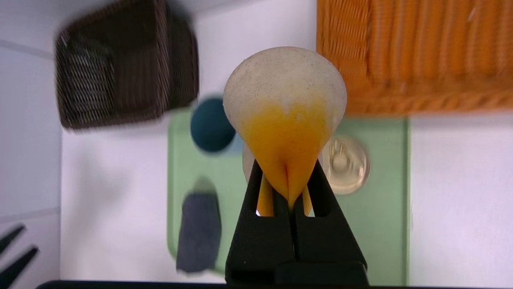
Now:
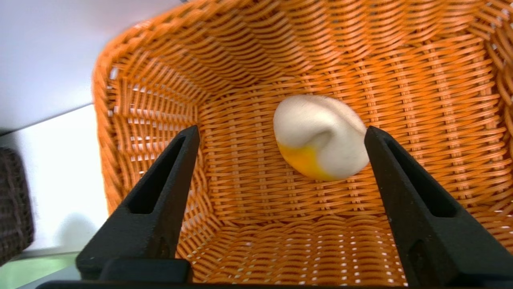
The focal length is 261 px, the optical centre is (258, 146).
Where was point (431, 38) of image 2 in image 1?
out of view
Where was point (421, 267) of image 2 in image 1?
on the gripper
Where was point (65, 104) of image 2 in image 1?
out of view
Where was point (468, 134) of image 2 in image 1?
out of view
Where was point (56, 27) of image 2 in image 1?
out of view
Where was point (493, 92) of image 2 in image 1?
out of view
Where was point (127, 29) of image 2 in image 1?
out of view
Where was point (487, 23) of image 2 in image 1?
out of view
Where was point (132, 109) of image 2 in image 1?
out of view
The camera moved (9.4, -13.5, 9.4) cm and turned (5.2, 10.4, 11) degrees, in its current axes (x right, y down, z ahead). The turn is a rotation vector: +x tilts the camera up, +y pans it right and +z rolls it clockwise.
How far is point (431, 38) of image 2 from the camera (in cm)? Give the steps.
Same point in image 1: out of view, so can't triangulate
Depth by eye ≈ 18.7 cm
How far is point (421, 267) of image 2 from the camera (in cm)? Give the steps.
Same point in image 1: it moves with the camera, so can't triangulate
Depth by eye ≈ 7.3 cm
